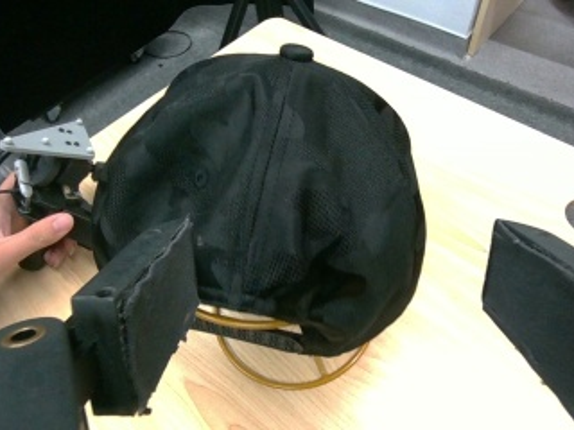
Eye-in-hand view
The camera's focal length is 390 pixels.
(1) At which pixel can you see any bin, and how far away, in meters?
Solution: I can't find the bin in this picture.
